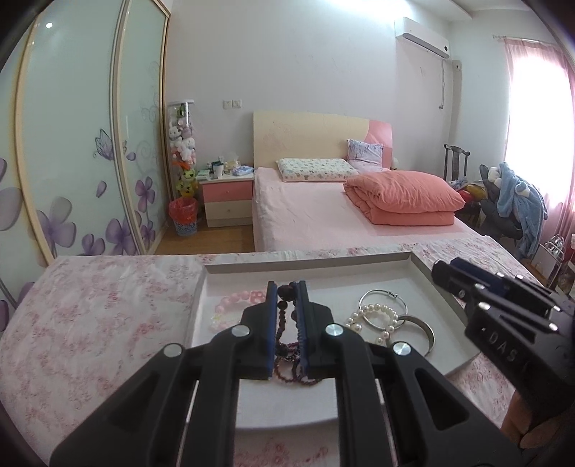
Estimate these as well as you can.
### The point at x=270, y=258 to the point at x=246, y=258, how far in metres?
0.04 m

### Range to the point at x=270, y=258 in metres?
0.35 m

### Distance from the point at x=406, y=75 to the point at x=160, y=133 in metres?
2.70 m

### How far does the point at x=160, y=133 lie from the point of view of this shot in metres?
1.64 m

### What's the range from the camera to the point at x=205, y=247 in metres?
1.65 m

### How far is the point at x=406, y=75 from where the picture was taken in metres?
1.76 m

